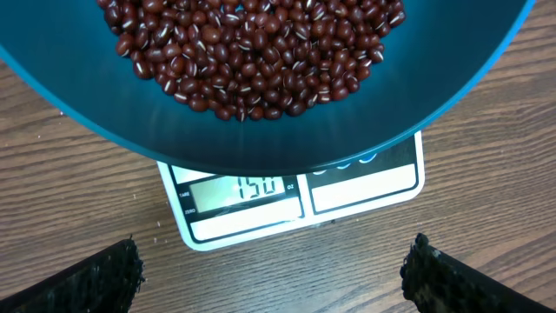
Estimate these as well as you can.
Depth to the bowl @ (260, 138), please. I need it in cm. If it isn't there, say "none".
~11.2cm
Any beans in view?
yes
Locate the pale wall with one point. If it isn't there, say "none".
none
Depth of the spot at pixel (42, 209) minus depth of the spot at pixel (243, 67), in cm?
~4.8cm
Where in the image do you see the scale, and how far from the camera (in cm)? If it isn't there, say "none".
(348, 196), 17.2cm
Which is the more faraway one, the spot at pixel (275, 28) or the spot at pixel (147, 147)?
the spot at pixel (275, 28)
